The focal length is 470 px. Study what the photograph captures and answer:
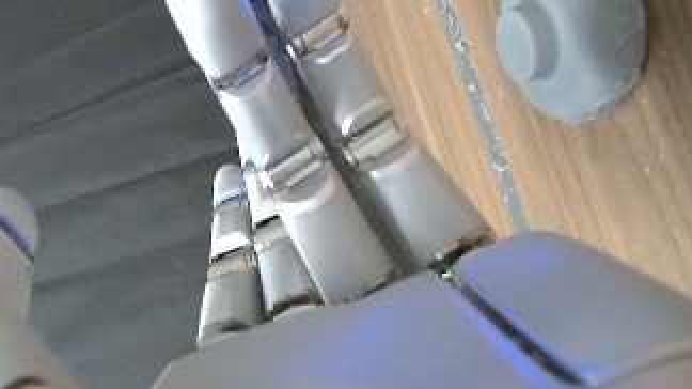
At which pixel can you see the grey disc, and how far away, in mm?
(571, 24), 172 mm

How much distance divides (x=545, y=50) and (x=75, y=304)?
539mm

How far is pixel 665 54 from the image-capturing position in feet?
0.547

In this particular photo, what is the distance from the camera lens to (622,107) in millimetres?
189

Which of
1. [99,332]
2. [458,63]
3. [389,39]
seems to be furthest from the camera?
[99,332]

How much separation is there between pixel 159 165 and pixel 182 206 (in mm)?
55

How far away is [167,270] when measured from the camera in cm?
52.8

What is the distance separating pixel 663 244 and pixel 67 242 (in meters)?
0.553

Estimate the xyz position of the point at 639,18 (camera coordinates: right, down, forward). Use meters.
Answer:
(0.083, -0.048, 0.165)

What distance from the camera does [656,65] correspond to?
0.171 metres

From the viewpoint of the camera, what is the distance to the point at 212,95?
1.812 ft

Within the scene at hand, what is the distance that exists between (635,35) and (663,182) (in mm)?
46

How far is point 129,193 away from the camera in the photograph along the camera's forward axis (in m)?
0.533

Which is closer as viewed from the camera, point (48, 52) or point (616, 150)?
point (616, 150)

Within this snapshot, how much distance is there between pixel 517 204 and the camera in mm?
283

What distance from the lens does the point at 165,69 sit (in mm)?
551

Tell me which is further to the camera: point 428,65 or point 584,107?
point 428,65

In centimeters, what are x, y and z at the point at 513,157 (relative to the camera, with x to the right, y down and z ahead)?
(8.1, -1.8, 27.1)
